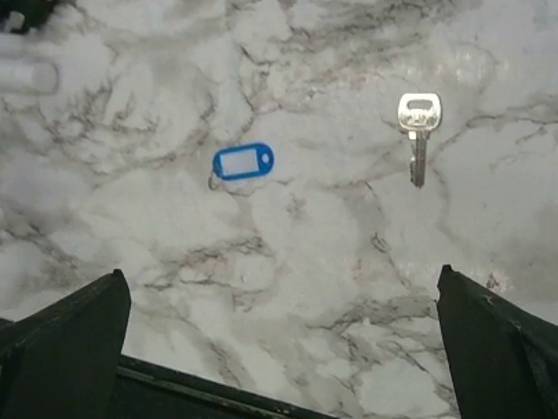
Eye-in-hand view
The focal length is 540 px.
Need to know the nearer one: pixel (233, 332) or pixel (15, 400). pixel (15, 400)
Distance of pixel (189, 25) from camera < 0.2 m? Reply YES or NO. NO
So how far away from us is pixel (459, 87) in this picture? about 0.291 m
